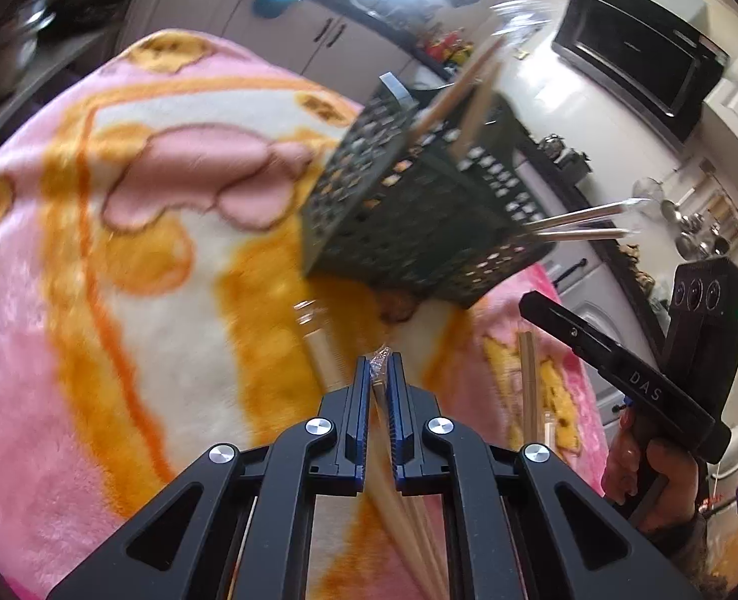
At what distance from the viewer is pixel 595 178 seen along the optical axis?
103.5 cm

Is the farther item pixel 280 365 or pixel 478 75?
pixel 280 365

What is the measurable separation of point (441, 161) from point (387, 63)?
1.412 metres

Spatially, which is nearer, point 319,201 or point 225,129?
point 319,201

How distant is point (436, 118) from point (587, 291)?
30.66 inches

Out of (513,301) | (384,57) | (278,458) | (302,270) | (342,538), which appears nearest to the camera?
(278,458)

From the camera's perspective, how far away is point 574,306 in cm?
69.8

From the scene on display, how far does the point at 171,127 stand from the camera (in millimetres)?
192

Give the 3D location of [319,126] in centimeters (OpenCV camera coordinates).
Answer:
(-6.1, -21.3, 33.6)

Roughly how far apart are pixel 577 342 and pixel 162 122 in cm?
34.6

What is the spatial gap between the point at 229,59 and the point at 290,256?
382mm

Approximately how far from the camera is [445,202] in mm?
170

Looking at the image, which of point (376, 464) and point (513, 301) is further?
point (513, 301)

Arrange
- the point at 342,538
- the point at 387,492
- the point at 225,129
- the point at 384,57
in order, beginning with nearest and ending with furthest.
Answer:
the point at 342,538 → the point at 387,492 → the point at 225,129 → the point at 384,57

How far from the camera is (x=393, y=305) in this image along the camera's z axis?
232 mm

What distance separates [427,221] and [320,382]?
11.3 cm

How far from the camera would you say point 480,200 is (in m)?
0.171

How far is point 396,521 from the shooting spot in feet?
0.444

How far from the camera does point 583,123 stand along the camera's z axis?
103.5 cm

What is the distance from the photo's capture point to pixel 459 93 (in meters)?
0.098

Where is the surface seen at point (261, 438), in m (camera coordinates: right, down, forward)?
(-0.050, 0.065, 0.128)

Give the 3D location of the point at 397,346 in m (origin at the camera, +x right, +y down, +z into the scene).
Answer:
(0.019, 0.032, 0.212)

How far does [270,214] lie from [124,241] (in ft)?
0.349
